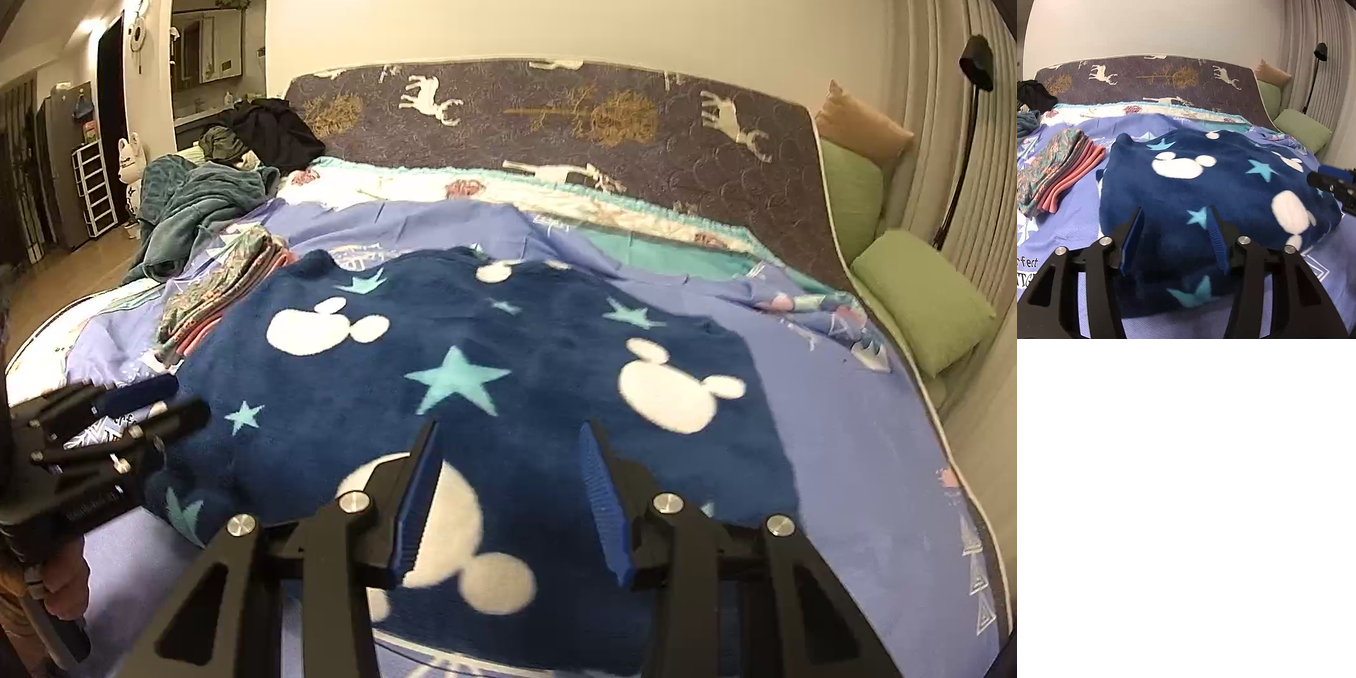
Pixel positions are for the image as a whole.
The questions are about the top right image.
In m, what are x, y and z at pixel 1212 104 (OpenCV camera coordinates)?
(0.181, -0.447, 1.037)

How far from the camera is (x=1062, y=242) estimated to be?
156 mm

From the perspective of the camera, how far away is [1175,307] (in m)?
0.10

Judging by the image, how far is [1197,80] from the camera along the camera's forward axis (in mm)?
1081

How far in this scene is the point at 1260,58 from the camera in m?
1.22

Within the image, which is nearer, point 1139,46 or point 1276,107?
point 1139,46

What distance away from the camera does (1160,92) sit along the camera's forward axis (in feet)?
3.25

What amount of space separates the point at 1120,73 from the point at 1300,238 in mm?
1275

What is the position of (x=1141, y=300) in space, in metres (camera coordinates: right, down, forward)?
(-0.035, 0.110, 0.097)

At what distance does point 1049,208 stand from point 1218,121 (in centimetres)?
87.2

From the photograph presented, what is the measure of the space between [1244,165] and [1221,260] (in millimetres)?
179

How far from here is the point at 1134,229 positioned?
0.09 metres

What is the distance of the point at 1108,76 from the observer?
919mm

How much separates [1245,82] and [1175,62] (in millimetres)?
623

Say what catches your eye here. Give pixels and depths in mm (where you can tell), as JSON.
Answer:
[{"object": "floor lamp", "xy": [1321, 52]}, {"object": "lilac bedsheet", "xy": [1047, 240], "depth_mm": 157}, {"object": "navy fleece garment", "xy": [1204, 188], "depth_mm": 188}]

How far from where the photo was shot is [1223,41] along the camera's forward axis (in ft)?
3.59

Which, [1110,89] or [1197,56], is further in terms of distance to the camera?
[1197,56]

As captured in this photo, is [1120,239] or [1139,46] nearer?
[1120,239]
